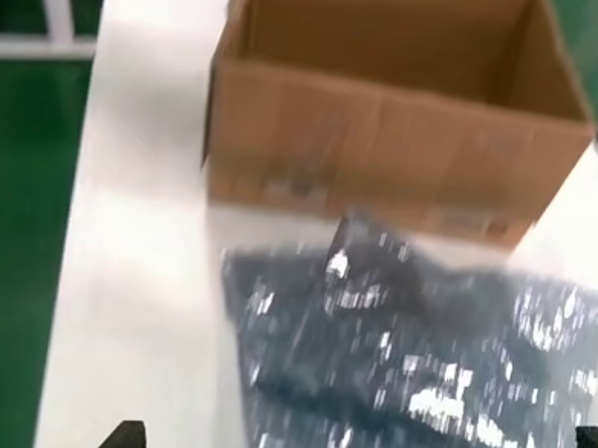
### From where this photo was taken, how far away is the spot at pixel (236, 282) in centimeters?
50.5 cm

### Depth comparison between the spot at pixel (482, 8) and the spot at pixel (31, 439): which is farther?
the spot at pixel (31, 439)

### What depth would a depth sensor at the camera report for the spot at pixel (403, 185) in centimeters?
50.6 cm

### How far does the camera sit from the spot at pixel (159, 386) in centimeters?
45.7 cm

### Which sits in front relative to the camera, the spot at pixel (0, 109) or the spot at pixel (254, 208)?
the spot at pixel (254, 208)

